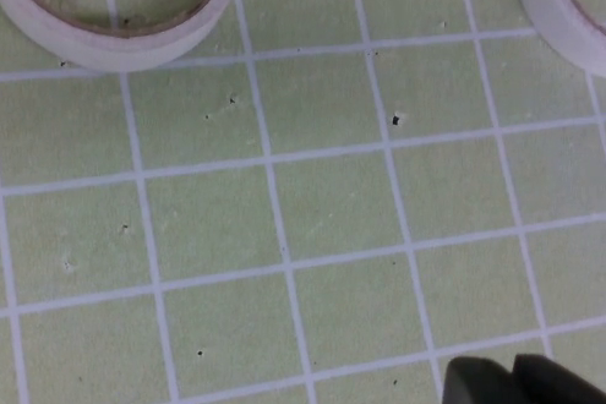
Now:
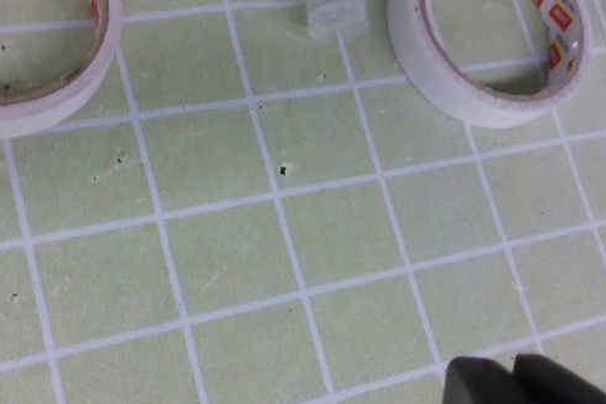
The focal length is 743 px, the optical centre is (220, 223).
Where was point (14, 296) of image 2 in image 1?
[124, 228]
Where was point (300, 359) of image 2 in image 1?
[401, 313]
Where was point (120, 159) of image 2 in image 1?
[232, 100]
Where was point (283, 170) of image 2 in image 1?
[396, 120]
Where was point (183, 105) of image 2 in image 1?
[297, 48]
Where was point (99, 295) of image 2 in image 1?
[205, 233]
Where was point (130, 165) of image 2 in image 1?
[242, 106]
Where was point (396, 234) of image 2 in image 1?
[508, 193]
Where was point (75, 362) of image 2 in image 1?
[179, 297]
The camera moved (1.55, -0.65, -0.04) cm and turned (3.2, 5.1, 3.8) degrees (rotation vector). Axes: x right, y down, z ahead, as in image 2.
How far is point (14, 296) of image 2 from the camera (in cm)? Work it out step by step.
In image 1: (124, 228)
Lens distortion: small
Without the rotation = (124, 228) rotated by (-3.2, -5.1, -3.8) degrees = (57, 279)
Disparity in x = 57 - 14 = 43 px
Pixels from centre = 57 - 220 = -163 px
Depth = (focal length * move right - pixels from centre * move ahead) / disparity = (743 * 1.55 - (-163) * (-0.04)) / 43 = (1151.65 - 6.52) / 43 = 1145.13 / 43 = 26.6 cm
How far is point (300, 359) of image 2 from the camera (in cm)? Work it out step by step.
In image 1: (401, 313)
Lens distortion: small
Without the rotation = (401, 313) rotated by (-3.2, -5.1, -3.8) degrees = (340, 343)
Disparity in x = 340 - 300 = 40 px
Pixels from centre = 340 - 220 = 120 px
Depth = (focal length * move right - pixels from centre * move ahead) / disparity = (743 * 1.55 - 120 * (-0.04)) / 40 = (1151.65 - (-4.8)) / 40 = 1156.45 / 40 = 28.9 cm
